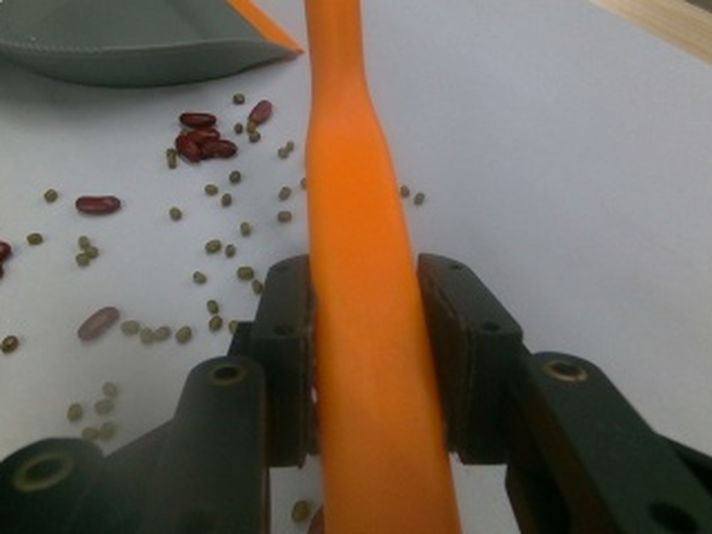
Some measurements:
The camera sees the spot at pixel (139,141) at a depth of 20.9 centimeters.
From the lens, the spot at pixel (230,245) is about 17.8 centimeters away.
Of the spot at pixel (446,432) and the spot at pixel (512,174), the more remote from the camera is the spot at pixel (512,174).
